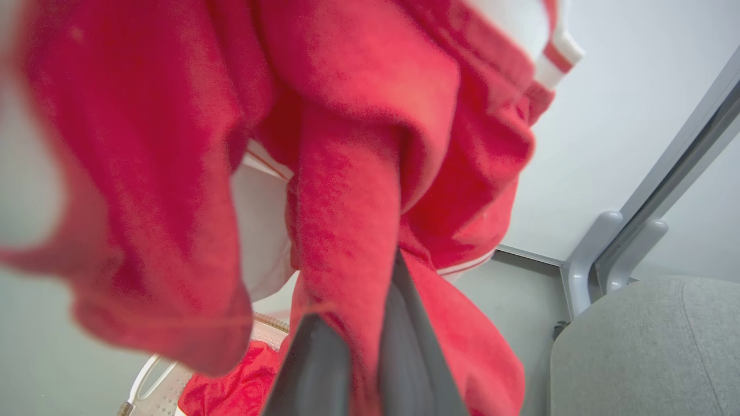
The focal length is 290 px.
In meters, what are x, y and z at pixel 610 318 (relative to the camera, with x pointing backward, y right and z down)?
(-0.337, 0.303, 0.140)

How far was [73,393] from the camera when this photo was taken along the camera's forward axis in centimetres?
46.1

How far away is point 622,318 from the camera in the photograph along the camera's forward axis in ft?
1.046

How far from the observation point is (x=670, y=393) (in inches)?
8.89

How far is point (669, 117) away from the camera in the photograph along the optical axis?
39.7 centimetres

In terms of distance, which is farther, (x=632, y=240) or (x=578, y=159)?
(x=632, y=240)

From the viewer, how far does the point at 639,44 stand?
36.2cm

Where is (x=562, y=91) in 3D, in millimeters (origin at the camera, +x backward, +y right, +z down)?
(-430, 306, -180)

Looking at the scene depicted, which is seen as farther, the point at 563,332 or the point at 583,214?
the point at 583,214

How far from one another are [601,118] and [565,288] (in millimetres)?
365

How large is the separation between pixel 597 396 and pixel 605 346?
57mm

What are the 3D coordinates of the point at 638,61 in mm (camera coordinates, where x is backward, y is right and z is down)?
(-373, 382, -204)

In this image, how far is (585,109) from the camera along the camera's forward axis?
17.08 inches

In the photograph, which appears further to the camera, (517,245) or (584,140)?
(517,245)

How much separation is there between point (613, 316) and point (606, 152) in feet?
0.911

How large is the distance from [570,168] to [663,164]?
136mm

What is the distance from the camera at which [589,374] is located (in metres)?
0.323

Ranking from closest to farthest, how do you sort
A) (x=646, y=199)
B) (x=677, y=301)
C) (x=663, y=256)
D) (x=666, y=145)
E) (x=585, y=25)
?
(x=677, y=301) < (x=585, y=25) < (x=666, y=145) < (x=646, y=199) < (x=663, y=256)

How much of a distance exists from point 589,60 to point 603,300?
344mm

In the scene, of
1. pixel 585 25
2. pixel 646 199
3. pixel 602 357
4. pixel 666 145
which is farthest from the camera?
pixel 646 199

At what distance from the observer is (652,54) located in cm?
36.2

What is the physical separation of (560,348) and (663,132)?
14.58 inches

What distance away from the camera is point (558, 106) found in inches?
17.48
